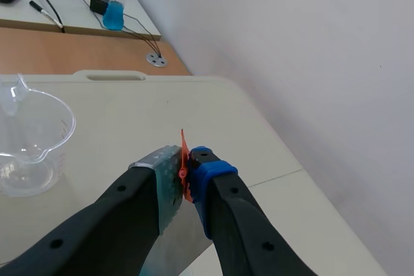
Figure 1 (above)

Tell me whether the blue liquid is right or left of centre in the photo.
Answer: left
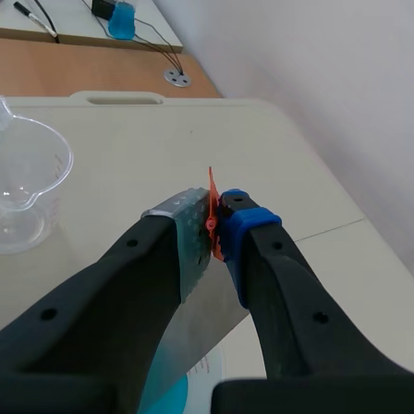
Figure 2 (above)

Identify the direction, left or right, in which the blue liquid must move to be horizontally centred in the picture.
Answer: right
